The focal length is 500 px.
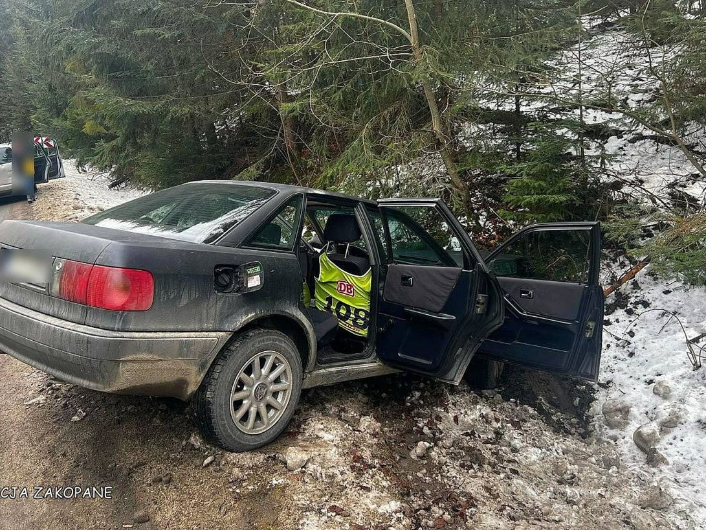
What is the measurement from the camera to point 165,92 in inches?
414

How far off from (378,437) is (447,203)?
4.66 metres

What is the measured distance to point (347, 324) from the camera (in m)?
3.78

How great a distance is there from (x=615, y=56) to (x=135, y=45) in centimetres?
877

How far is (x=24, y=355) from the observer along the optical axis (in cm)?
277

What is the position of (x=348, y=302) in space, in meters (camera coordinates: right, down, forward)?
(-0.04, 0.28, 3.75)

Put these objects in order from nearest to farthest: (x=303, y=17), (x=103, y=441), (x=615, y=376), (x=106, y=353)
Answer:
(x=106, y=353) < (x=103, y=441) < (x=615, y=376) < (x=303, y=17)

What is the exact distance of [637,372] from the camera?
489 centimetres

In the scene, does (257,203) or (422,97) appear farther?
(422,97)

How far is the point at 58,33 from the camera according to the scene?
9660 millimetres

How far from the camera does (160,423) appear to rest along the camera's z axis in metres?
3.27

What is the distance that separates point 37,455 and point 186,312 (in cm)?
141

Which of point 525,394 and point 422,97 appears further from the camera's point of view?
point 422,97

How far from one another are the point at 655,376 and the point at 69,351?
4.88 m

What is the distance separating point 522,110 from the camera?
708 centimetres

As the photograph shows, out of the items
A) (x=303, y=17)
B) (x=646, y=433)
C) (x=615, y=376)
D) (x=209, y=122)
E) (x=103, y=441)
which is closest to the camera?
(x=103, y=441)

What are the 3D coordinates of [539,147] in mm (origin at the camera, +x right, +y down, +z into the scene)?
(2206, -1392, 5968)

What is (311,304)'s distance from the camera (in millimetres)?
3821

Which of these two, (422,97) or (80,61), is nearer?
(422,97)

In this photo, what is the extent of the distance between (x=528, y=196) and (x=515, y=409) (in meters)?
2.55

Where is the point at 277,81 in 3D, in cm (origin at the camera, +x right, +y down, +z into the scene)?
(-110, -268, 724)

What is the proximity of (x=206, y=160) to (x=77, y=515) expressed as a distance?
30.8 feet

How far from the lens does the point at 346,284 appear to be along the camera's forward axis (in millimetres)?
3740
